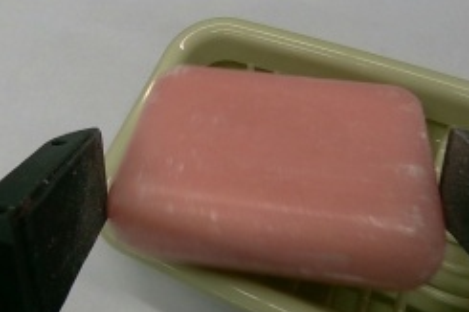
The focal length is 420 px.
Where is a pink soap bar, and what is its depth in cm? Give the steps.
Location: (286, 133)
Edges: (270, 273), (293, 77)
Apparent size = √((293 - 270)² + (273 - 77)²) = 197 px
Physical size ≈ 4.7 cm
Distance = focal length · physical size / apparent size = 420 · 4.7 / 197 = 10.0 cm
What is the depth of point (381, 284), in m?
0.094
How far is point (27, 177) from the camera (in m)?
0.073
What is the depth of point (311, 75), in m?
0.141
